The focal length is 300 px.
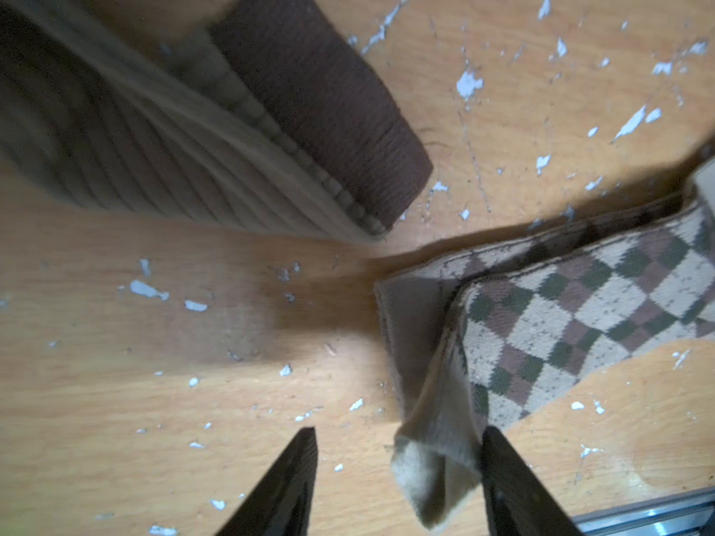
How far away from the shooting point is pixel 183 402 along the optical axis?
0.405 feet

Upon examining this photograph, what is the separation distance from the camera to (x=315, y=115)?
0.310 ft

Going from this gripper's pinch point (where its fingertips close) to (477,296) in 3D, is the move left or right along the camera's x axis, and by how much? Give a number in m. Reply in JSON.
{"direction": "right", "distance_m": 0.039}

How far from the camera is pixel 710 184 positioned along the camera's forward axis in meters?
0.12

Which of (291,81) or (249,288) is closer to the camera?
(291,81)

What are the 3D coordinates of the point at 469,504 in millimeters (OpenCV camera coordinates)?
(69, 135, 176)

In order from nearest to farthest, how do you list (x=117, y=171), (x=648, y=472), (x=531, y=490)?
(x=531, y=490) < (x=117, y=171) < (x=648, y=472)

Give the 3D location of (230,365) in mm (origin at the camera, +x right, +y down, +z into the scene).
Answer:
(-48, 35, 121)

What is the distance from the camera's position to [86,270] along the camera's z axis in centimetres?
10.3

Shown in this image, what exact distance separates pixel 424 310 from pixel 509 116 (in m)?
0.07

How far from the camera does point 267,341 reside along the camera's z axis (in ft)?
0.39

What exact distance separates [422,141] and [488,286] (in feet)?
0.19

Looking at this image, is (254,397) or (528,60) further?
(254,397)

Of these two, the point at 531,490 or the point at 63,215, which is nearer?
the point at 531,490

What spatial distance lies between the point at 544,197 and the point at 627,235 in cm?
4.2

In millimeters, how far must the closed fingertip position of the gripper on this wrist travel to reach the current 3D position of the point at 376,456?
67

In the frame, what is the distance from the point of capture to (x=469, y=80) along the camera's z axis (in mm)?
97

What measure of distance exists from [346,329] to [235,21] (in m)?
0.10

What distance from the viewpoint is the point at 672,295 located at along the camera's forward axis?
13.0 centimetres

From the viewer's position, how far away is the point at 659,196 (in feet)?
0.40

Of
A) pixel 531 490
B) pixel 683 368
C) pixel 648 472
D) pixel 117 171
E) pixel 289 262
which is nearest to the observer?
pixel 531 490

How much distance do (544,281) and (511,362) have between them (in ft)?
0.12

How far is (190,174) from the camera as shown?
0.09 metres

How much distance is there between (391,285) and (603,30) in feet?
0.37

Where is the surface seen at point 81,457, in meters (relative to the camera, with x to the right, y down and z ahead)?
(-0.104, 0.068, 0.126)

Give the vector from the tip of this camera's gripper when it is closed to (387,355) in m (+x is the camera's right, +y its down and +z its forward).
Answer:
(0.004, -0.015, 0.033)

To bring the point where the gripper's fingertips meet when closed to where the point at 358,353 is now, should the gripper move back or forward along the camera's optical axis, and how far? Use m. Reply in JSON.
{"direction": "forward", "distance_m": 0.033}
